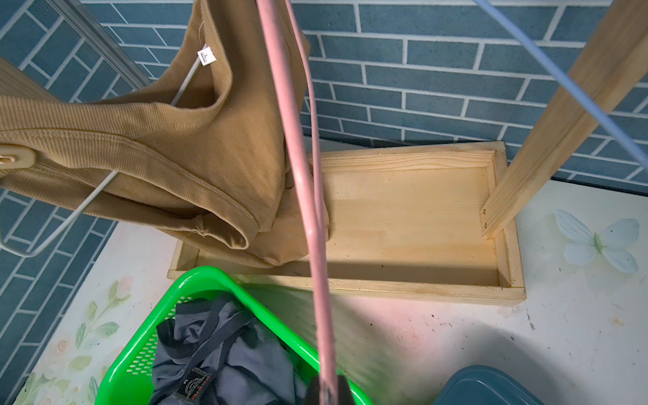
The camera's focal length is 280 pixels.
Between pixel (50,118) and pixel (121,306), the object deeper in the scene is pixel (121,306).
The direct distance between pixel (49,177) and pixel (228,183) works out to 0.142 meters.
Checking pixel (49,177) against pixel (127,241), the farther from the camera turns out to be pixel (127,241).
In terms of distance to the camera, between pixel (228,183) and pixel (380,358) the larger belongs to pixel (380,358).
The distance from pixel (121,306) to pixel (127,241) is 0.138 meters.
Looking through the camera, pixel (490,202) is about 0.418 meters away.
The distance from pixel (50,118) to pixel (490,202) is 0.483 meters.
